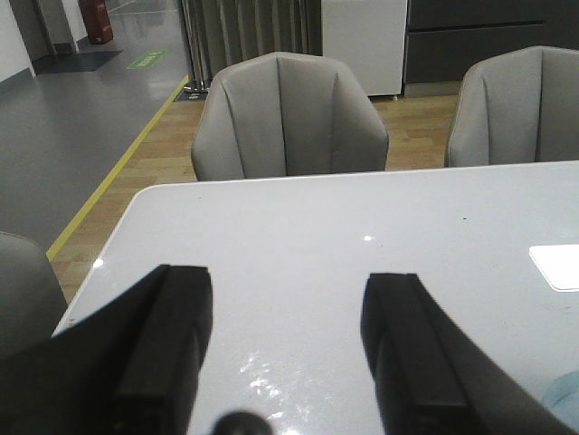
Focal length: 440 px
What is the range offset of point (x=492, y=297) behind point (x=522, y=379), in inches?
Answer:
4.2
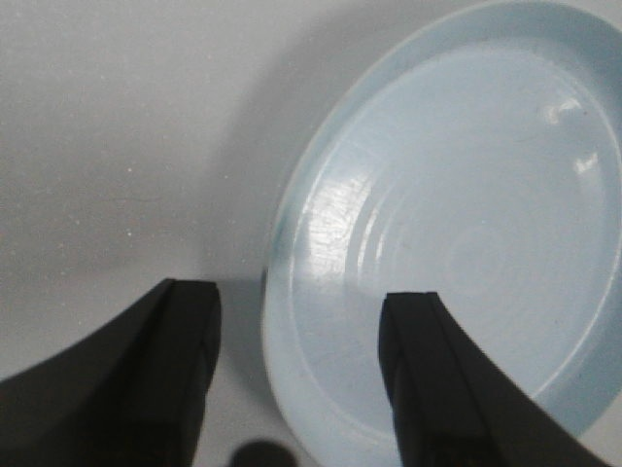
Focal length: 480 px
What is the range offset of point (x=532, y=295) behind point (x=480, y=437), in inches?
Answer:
5.5
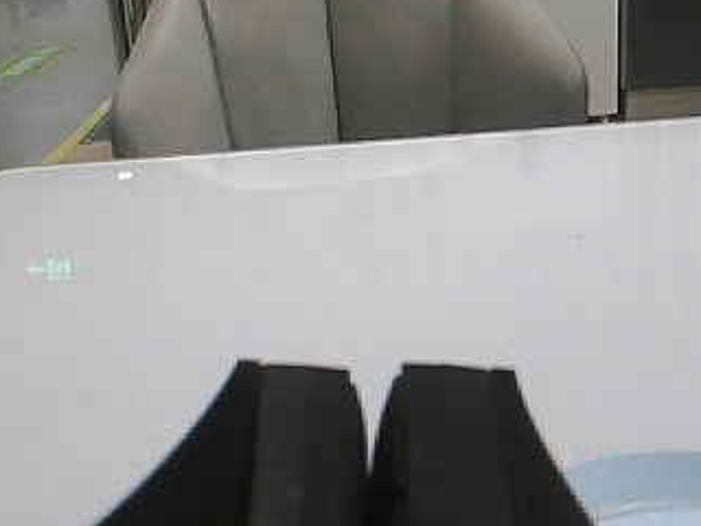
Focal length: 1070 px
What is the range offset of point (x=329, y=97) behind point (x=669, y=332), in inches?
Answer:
24.5
